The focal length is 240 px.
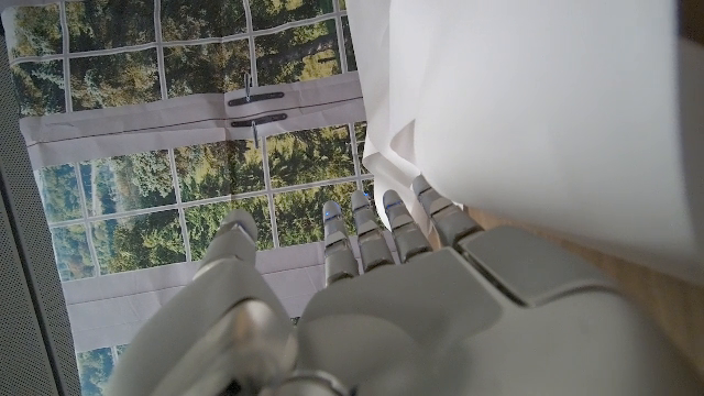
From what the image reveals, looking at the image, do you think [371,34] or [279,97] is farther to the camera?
[279,97]

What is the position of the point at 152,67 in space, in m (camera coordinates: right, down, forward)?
(-0.428, -0.276, 0.538)

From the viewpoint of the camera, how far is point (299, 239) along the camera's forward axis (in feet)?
1.78

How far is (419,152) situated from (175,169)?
58.1 centimetres

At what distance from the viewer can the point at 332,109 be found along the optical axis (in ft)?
1.77

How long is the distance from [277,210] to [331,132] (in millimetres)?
199

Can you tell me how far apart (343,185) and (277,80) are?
259mm

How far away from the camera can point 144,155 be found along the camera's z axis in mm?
528

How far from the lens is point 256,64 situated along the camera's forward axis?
0.55 metres

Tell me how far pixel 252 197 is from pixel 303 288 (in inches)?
8.57

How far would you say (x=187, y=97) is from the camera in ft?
1.76

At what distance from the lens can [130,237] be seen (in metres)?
0.53

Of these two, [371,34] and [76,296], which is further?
[76,296]

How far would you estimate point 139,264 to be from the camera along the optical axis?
0.54 metres

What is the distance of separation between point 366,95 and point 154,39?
0.55 m

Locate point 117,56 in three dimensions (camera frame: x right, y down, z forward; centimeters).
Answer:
(-50.4, -29.7, 53.7)

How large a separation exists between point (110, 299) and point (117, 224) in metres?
0.15

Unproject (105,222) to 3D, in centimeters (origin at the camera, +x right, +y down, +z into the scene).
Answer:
(-52.3, 3.7, 53.0)

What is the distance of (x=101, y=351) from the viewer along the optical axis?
0.55 meters

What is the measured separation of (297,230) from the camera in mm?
543

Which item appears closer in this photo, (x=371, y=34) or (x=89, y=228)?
(x=371, y=34)
